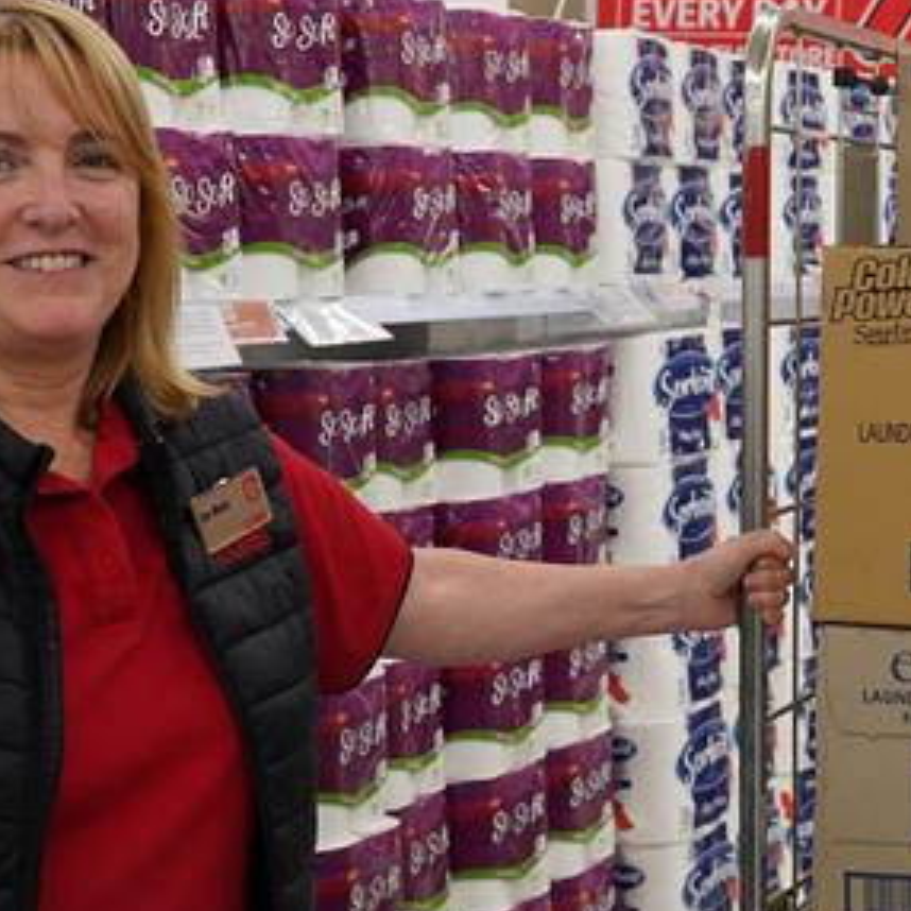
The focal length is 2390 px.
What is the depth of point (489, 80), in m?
3.400
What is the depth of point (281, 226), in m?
2.914
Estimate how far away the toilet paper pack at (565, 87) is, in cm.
361.9
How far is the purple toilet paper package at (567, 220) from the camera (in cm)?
358.8
